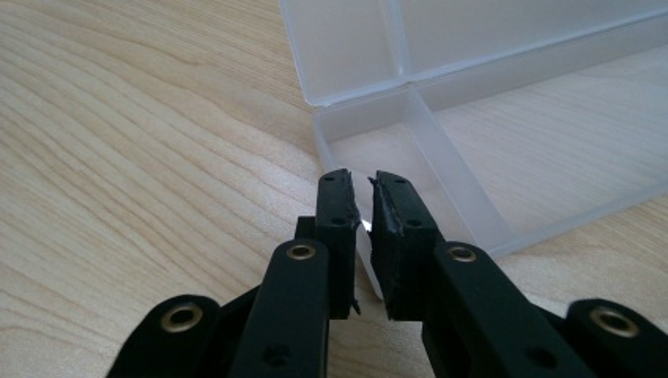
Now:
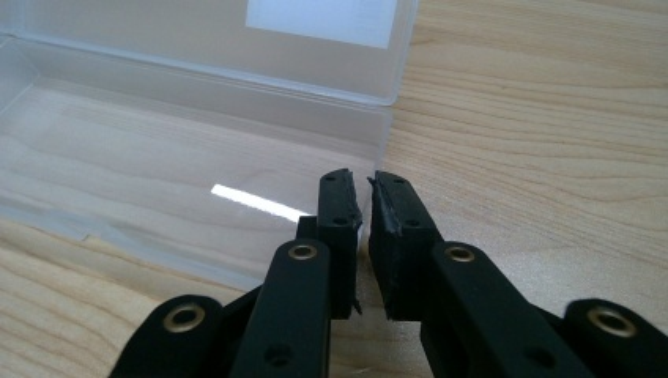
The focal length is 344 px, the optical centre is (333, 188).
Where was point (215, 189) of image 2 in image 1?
hidden
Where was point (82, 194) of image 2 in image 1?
[277, 168]
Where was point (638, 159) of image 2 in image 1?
out of view
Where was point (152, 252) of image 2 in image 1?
hidden
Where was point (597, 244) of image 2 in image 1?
out of view
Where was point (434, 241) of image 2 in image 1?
on the gripper
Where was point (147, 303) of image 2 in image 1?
hidden
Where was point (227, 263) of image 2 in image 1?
hidden
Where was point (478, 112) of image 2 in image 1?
out of view
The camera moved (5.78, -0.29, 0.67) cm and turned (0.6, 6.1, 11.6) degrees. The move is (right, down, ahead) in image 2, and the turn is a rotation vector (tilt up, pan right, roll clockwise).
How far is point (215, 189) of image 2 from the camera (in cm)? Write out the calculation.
Same point in image 1: hidden, so can't triangulate
Depth by eye ≈ 13.0 cm
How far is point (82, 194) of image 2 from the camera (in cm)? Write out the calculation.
Same point in image 1: (277, 168)
Lens distortion: small
Without the rotation = (277, 168) rotated by (-0.6, -6.1, -11.6) degrees = (236, 187)
Parallax in x = 236 - 82 = 154 px
Pixels from centre = 236 - 333 = -97 px
Depth = (focal length · move right - pixels from centre · move ahead) / parallax = (344 · 5.78 - (-97) · 0.67) / 154 = (1988.32 - (-64.99)) / 154 = 2053.31 / 154 = 13.3 cm
